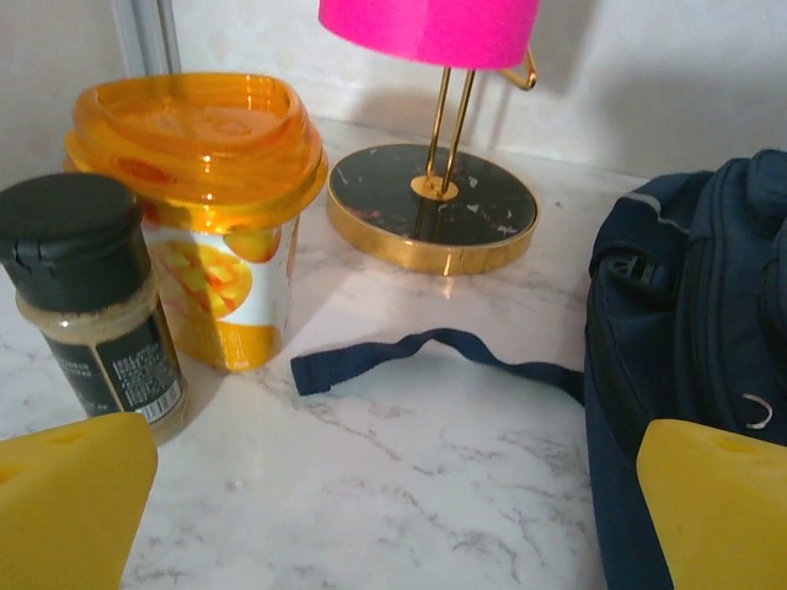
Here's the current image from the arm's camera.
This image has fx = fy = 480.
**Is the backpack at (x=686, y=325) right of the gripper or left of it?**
right

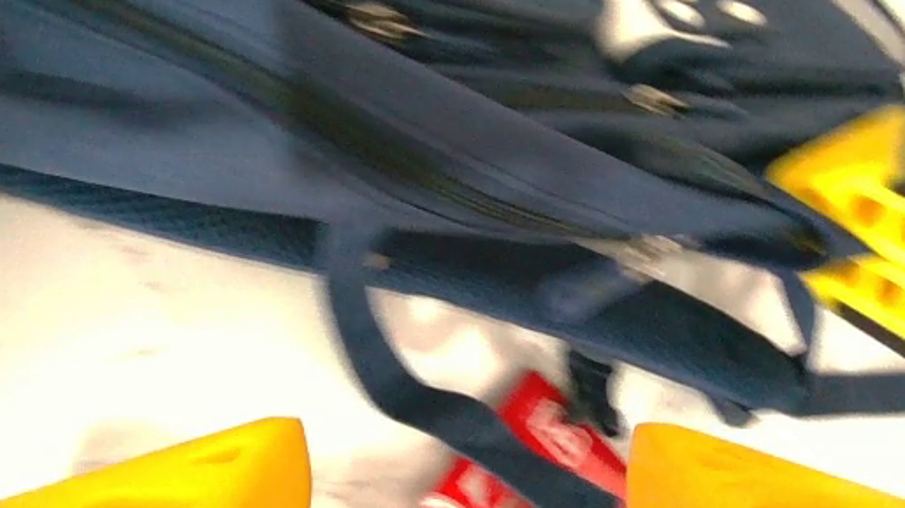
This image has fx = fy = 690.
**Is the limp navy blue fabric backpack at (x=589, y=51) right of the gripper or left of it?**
right

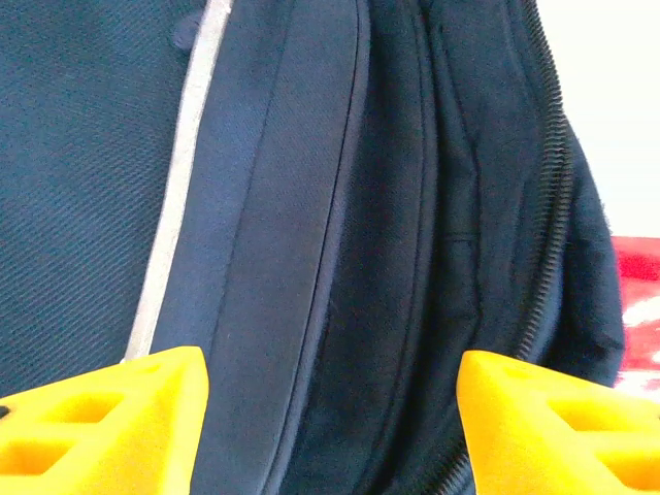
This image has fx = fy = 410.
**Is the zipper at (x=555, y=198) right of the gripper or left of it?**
right

